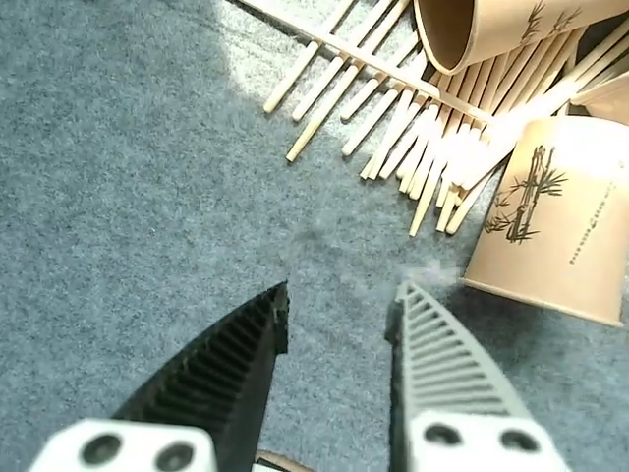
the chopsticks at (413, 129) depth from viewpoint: 26 cm.
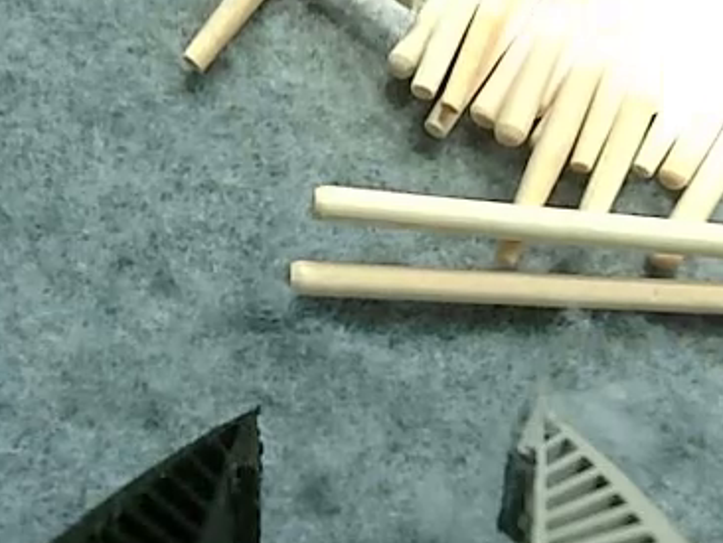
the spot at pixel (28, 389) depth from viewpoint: 19 cm.
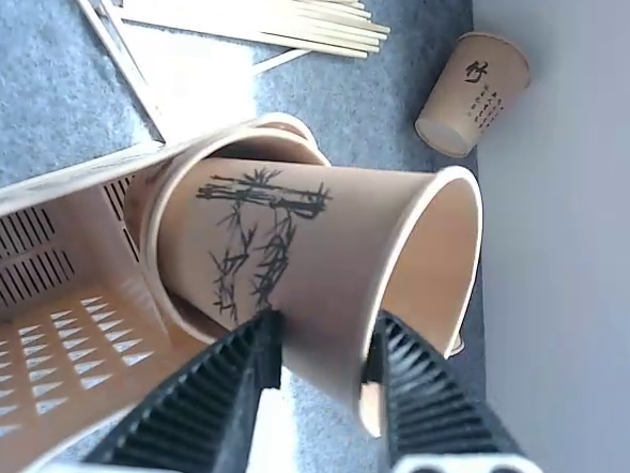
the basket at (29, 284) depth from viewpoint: 27 cm.
